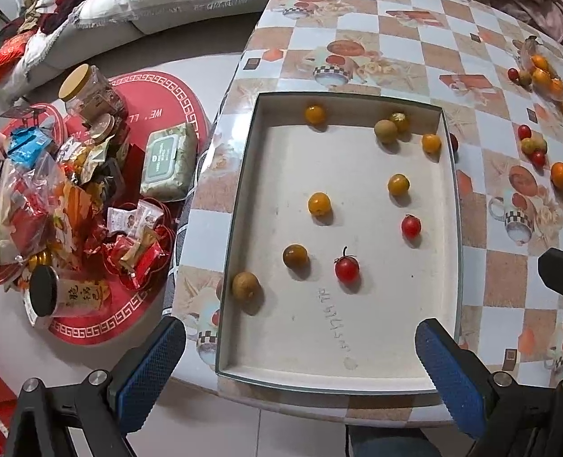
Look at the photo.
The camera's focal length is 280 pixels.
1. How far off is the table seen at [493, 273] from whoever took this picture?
approx. 233 mm
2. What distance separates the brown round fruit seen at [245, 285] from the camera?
approx. 241 mm
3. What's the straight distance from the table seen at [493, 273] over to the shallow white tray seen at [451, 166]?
approx. 127 mm
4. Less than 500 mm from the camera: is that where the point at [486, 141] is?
yep
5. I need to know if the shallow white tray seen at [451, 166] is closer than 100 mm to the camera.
nope
